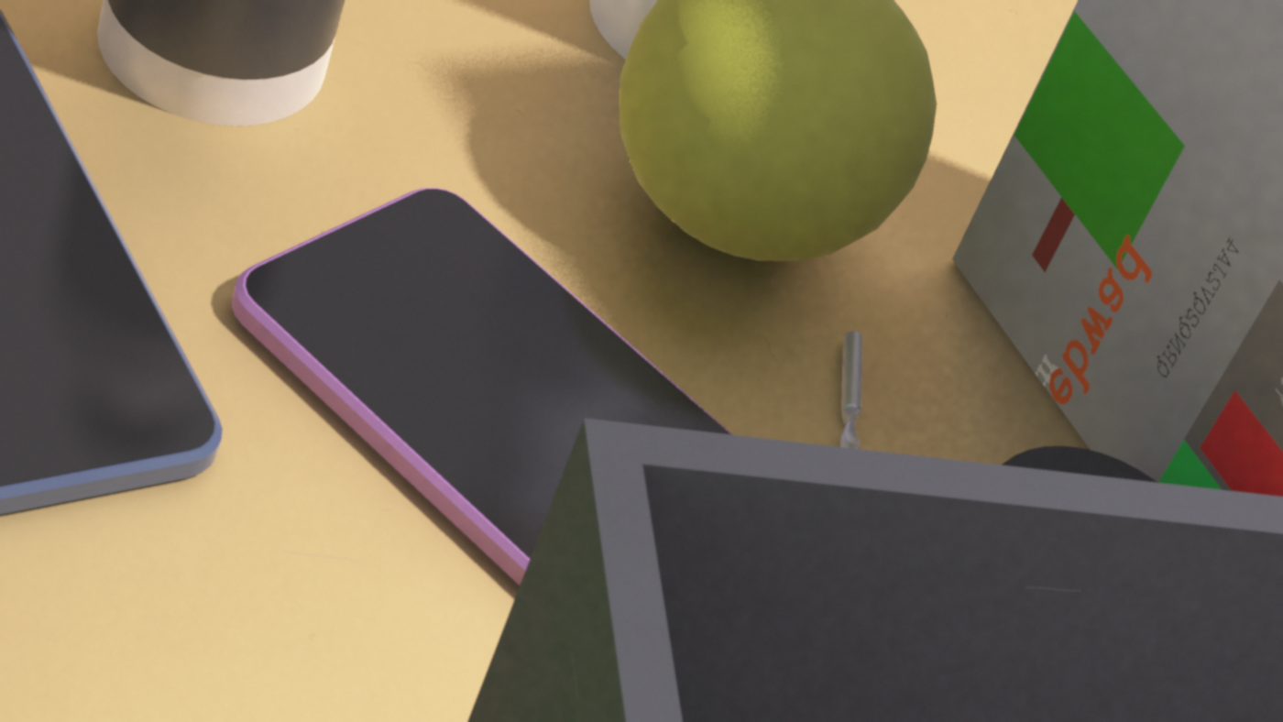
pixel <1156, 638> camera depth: 53.1 cm
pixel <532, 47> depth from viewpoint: 75.2 cm
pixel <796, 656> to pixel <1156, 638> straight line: 6.9 cm
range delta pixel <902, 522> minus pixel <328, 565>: -10.6 cm
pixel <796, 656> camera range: 52.3 cm
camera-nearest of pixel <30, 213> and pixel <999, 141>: pixel <30, 213>
